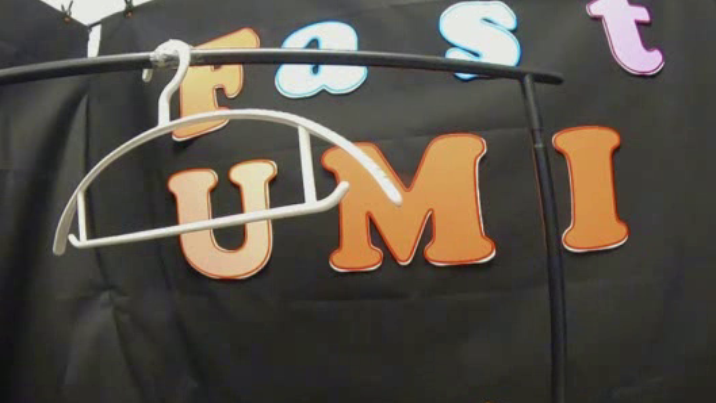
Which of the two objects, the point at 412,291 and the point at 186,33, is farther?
the point at 186,33

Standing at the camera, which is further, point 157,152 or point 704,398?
point 157,152

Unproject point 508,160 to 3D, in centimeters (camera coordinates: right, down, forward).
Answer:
(33.6, -10.6, 92.7)

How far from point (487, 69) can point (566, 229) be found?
1.868 ft

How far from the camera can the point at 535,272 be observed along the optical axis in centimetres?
87.2

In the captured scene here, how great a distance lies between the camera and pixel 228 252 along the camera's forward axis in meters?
1.037

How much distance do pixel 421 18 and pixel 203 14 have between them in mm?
663

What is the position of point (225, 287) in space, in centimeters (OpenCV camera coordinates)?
(-33.1, 24.1, 102.5)

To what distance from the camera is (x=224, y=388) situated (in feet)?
3.218

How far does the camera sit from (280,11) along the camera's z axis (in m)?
1.102

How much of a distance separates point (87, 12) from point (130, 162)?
2.796ft

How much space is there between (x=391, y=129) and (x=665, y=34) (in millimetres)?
828

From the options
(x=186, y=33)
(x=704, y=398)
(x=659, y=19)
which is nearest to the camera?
(x=704, y=398)

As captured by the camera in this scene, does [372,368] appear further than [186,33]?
No

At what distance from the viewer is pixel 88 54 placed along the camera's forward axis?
1.248m

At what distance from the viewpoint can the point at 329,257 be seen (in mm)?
977

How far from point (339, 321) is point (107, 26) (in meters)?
1.370

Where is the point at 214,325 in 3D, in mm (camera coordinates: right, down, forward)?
(-365, 354, 1016)

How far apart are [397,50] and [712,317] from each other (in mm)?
1086

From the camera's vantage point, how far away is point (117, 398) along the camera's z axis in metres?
0.916

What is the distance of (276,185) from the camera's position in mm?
1055

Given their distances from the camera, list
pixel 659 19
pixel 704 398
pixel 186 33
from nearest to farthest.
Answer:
pixel 704 398
pixel 659 19
pixel 186 33

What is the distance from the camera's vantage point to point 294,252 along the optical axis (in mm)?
998
